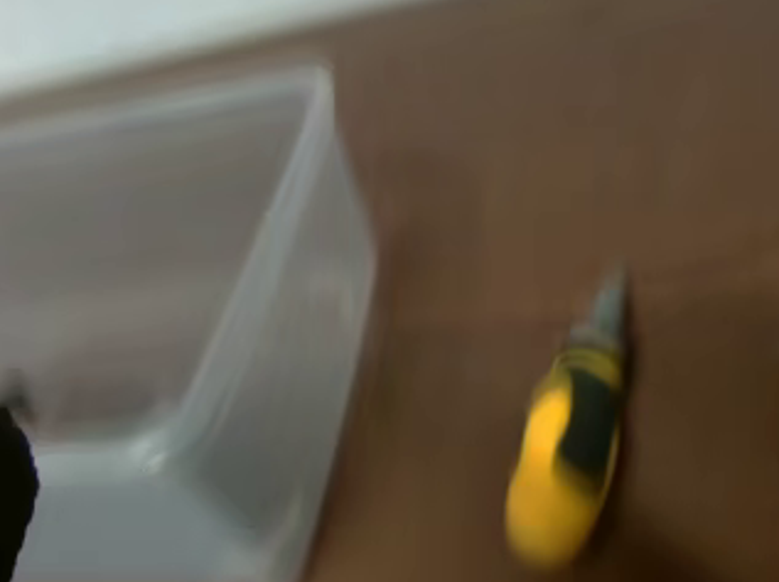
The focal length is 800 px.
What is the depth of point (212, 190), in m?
0.37
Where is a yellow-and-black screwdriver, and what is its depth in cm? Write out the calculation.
Position in the image: (563, 475)
Edge pixels: (530, 406), (618, 430)
Span in the image = sqrt((618 - 530)^2 + (430 - 406)^2) = 91 px
Real span ≈ 2.7 cm
Depth = focal length * real span / span in the image = 800 * 2.7 / 91 = 23.7 cm
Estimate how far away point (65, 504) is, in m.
0.22
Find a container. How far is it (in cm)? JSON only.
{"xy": [109, 256], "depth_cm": 41.2}
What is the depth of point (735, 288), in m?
0.29
